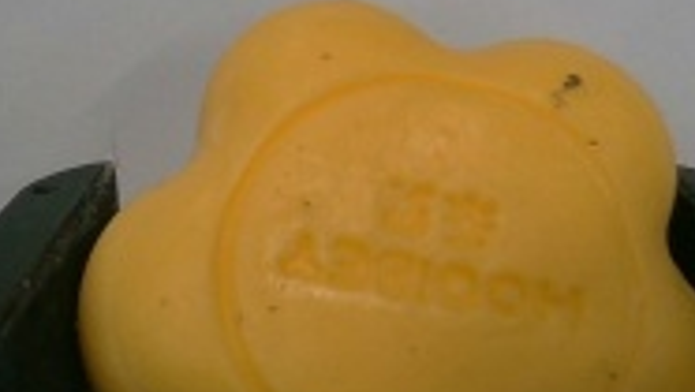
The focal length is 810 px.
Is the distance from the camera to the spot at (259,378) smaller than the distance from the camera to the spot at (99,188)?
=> yep
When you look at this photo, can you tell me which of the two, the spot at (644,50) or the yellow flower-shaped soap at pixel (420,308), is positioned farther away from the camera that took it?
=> the spot at (644,50)
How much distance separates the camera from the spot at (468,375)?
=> 6.6 cm
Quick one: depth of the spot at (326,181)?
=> 6.9 cm
